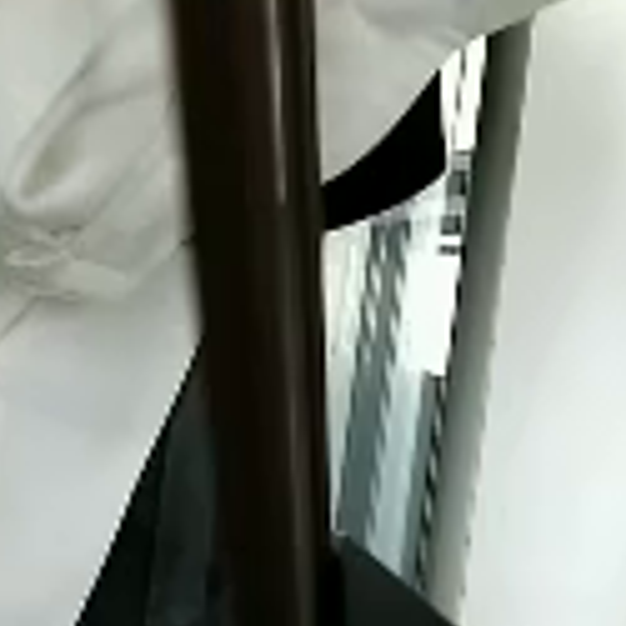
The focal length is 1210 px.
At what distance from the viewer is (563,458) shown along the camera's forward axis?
28.1 cm

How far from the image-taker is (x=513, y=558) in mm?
276

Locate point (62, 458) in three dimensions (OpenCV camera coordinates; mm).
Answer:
(-48, 28, 230)

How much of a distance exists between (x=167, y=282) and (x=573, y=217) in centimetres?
10.0

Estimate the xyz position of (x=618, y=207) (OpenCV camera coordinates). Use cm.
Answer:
(7.2, -2.5, 28.7)

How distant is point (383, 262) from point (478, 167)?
0.031 metres

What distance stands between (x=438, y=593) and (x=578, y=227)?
90mm

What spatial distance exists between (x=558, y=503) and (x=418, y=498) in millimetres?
37

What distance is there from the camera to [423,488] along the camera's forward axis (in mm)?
267

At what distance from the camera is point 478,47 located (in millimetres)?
271

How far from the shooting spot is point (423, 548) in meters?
0.267

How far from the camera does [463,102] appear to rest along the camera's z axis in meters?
0.270

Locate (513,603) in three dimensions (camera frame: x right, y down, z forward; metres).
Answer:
(0.047, 0.067, 0.276)

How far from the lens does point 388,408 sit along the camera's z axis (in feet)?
0.864

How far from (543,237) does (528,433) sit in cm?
4.5

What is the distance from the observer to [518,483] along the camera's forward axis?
0.276 metres

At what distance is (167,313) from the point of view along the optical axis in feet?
0.783

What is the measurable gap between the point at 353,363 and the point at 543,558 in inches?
2.66
